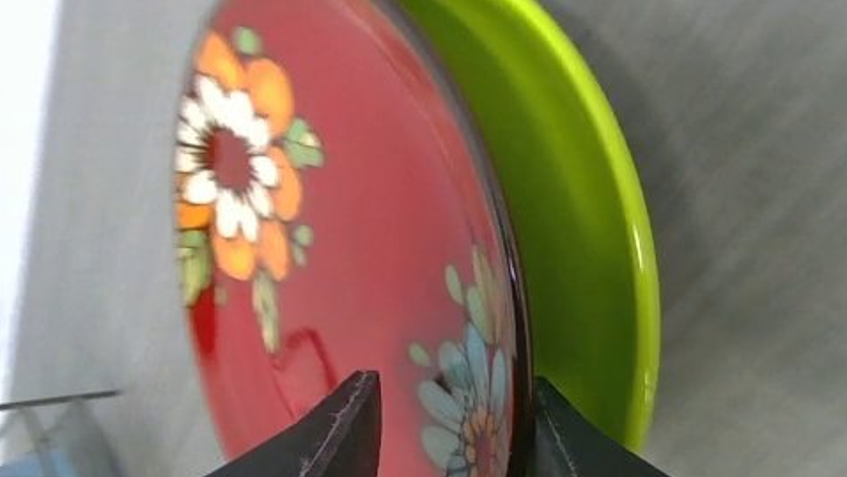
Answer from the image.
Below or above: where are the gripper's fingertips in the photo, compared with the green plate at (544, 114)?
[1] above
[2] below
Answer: 2
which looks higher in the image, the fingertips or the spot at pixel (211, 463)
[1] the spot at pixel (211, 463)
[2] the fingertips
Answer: 2
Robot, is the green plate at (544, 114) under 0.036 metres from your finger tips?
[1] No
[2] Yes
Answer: 1
